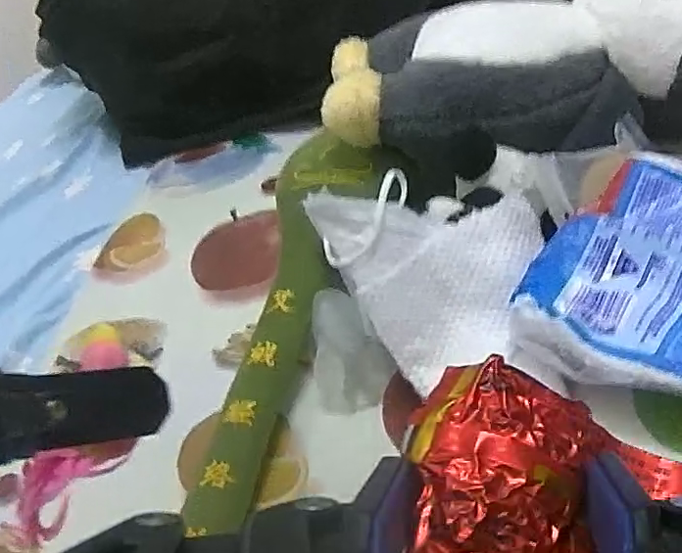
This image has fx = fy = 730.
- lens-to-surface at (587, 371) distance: 0.317 metres.
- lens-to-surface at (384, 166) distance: 0.470 metres.
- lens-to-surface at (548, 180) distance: 0.416 metres.
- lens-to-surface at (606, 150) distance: 0.411 metres.
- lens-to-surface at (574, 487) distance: 0.136 metres.
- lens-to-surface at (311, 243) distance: 0.444 metres.
